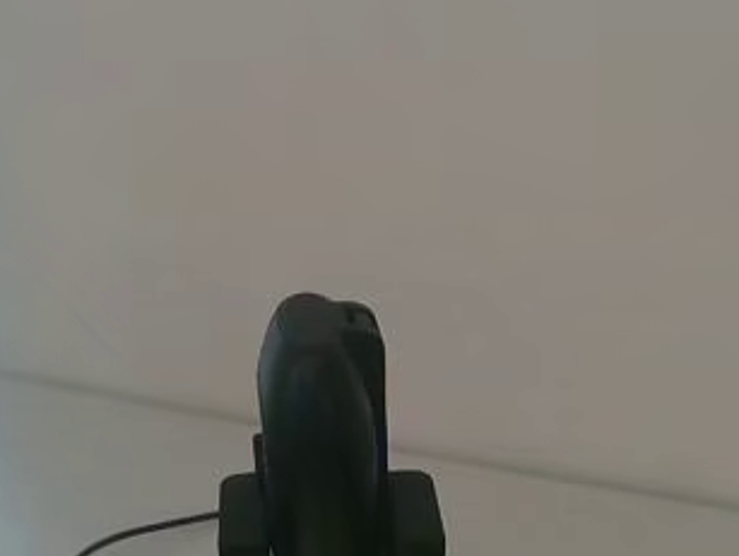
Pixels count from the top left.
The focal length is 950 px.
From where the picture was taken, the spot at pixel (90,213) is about 0.799 m away.
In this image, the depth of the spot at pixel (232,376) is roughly 0.791 m.
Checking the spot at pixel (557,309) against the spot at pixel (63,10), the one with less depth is the spot at pixel (557,309).
